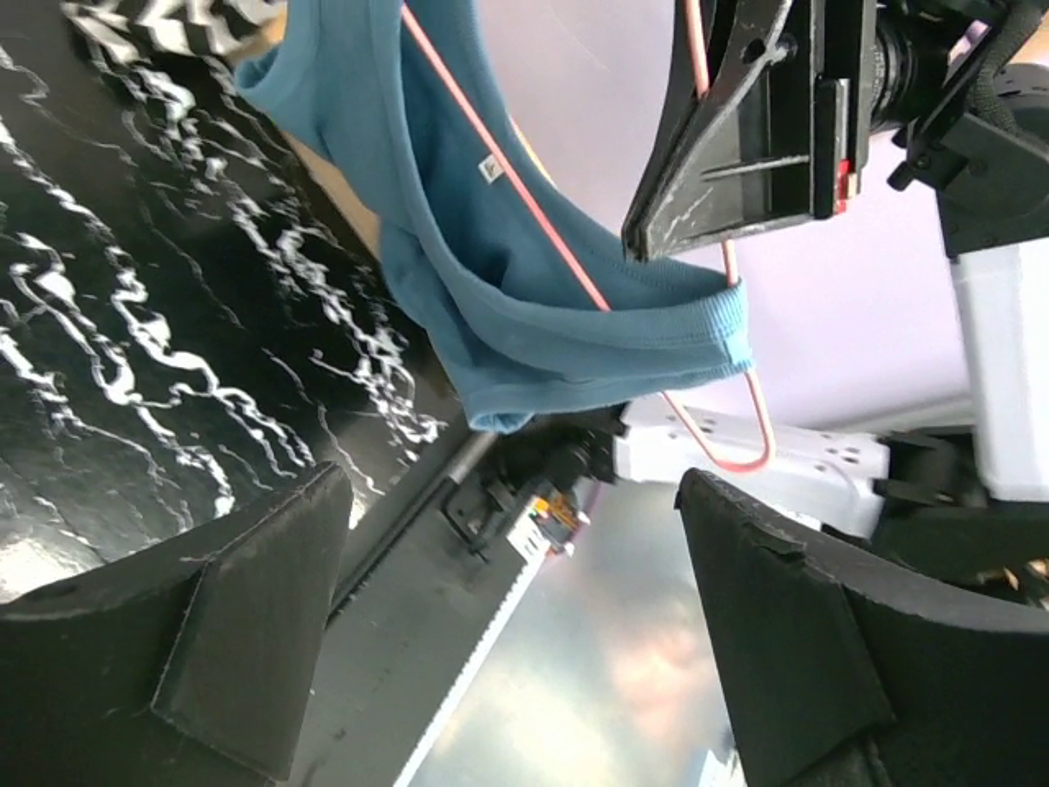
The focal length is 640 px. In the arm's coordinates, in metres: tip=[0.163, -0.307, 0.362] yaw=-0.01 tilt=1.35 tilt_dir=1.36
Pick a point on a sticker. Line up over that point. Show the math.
Sticker: at (489, 168)
Going straight down, the gripper lands at: (126, 593)
Offset right in the image ≈ 0.054 m
Offset up in the image ≈ 0.189 m
Image right, in the arm's axes = (cos(yaw), sin(yaw)) = (cos(-0.01), sin(-0.01)) = (1.000, -0.010)
Image up, in the arm's axes = (-sin(yaw), cos(yaw)) = (0.010, 1.000)
Move = offset right × image right + offset up × image up = 0.054 × (1.000, -0.010) + 0.189 × (0.010, 1.000) = (0.056, 0.188) m
New position = tip + move = (0.163, -0.307) + (0.056, 0.188) = (0.219, -0.119) m
Length of the move = √(0.056² + 0.188²) = 0.196 m
Already lined up (within 0.02 m)? 0.196 ≥ 0.02, so no
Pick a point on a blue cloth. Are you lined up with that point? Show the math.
Blue cloth: at (526, 348)
Going straight down, the gripper lands at: (126, 593)
Offset right in the image ≈ 0.100 m
Offset up in the image ≈ 0.113 m
Image right, in the arm's axes = (cos(yaw), sin(yaw)) = (cos(-0.01), sin(-0.01)) = (1.000, -0.010)
Image up, in the arm's axes = (-sin(yaw), cos(yaw)) = (0.010, 1.000)
Move = offset right × image right + offset up × image up = 0.100 × (1.000, -0.010) + 0.113 × (0.010, 1.000) = (0.101, 0.112) m
New position = tip + move = (0.163, -0.307) + (0.101, 0.112) = (0.264, -0.195) m
Length of the move = √(0.101² + 0.112²) = 0.151 m
Lined up (within 0.02 m)? 0.151 ≥ 0.02, so no
